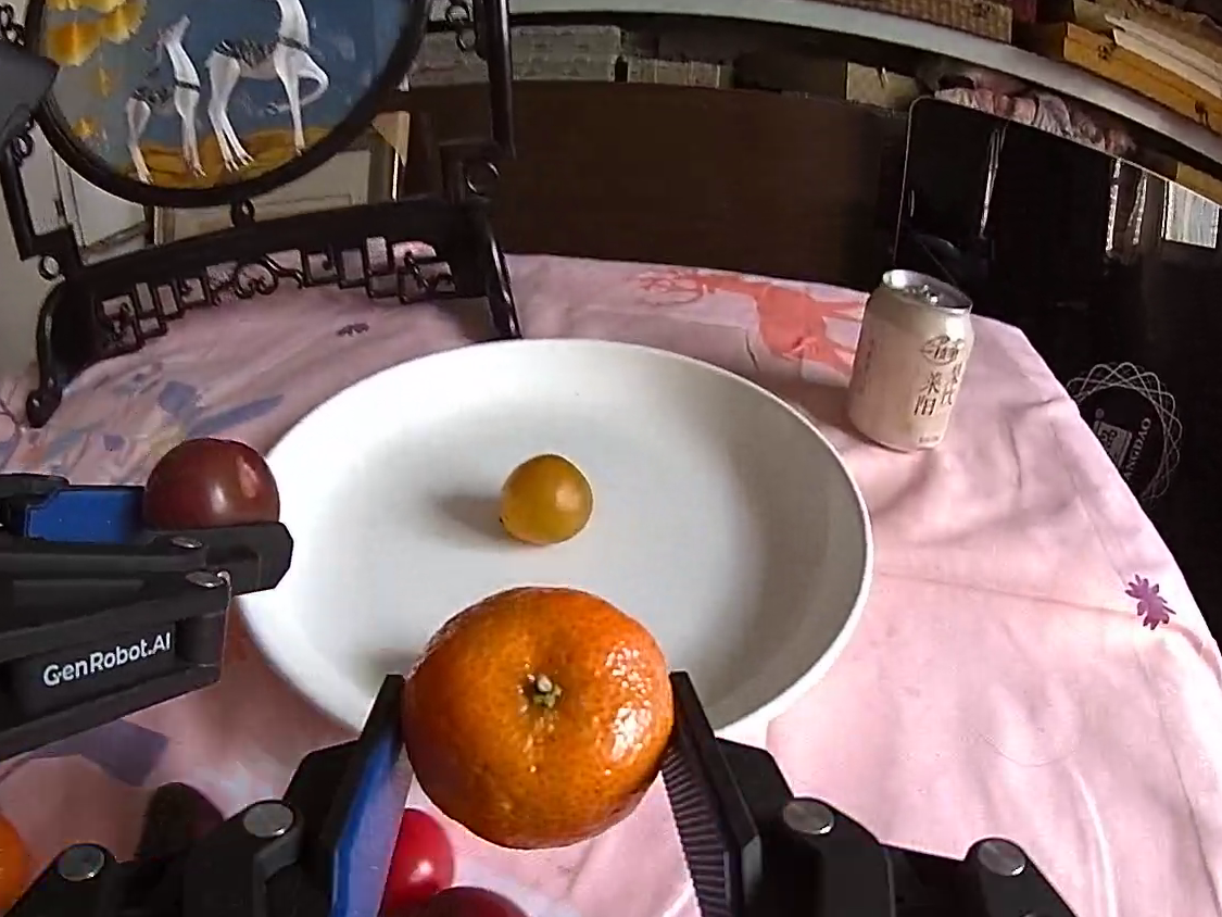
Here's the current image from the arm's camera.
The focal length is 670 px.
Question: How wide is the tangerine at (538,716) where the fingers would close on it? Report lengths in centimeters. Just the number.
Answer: 4.2

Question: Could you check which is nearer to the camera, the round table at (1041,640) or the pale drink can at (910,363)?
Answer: round table

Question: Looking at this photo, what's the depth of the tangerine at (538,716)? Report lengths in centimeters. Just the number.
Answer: 9.7

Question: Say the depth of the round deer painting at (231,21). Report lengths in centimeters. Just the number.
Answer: 32.6

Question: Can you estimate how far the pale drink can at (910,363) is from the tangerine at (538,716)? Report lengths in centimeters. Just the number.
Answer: 30.7

